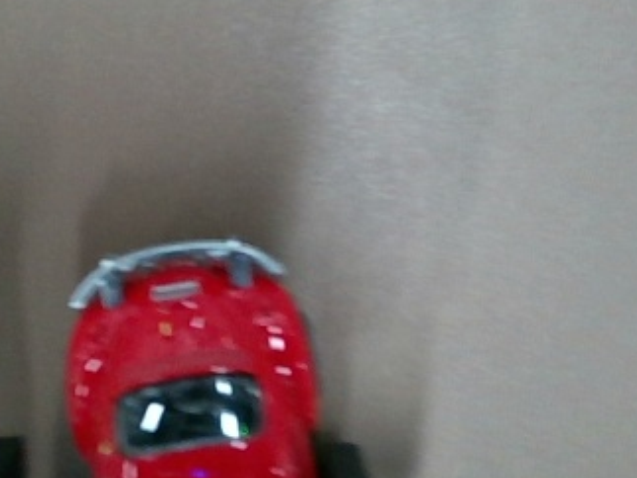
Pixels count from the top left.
Query: what's the real distance the toy at pixel 194,437 to the surface at 348,313
Measure in inches.
Result: Approx. 1.8 in.
Query: the depth at the surface at 578,273 (inches)?
Result: Approx. 6.5 in.
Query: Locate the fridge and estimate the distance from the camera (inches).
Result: No fridge in this image.
Query: How far is the surface at 107,459 to the surface at 549,160 (inches)?
Result: Approx. 4.0 in.
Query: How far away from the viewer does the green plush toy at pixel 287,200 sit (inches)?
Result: Green plush toy not visible.
